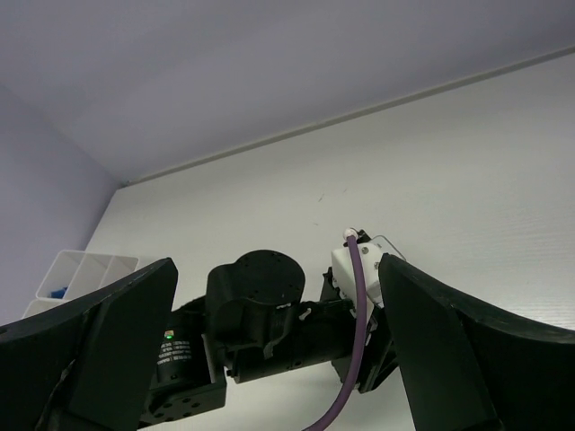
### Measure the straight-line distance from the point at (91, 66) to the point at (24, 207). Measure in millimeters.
My estimate is 355 millimetres.

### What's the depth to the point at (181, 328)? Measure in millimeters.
Its depth is about 288 millimetres.

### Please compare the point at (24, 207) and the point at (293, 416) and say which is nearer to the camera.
The point at (293, 416) is closer to the camera.

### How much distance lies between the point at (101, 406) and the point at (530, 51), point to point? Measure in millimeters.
It's about 764 millimetres.

